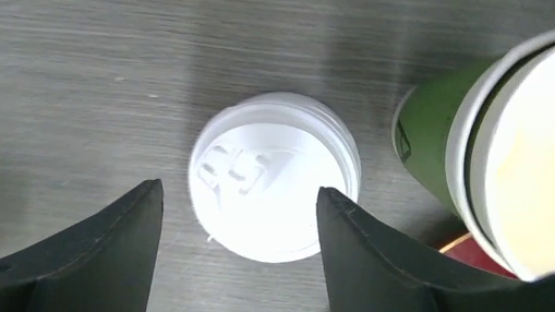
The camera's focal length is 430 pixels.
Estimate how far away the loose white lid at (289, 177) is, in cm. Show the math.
Actual size: about 9.1 cm
Opposite edges: (188, 177), (361, 177)
Apparent size = 361 - 188 = 173 px
Distance from the camera = focal length * actual size / apparent size = 430 * 9.1 / 173 = 22.6 cm
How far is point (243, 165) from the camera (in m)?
0.217
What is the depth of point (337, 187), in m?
0.219
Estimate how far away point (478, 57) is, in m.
0.244
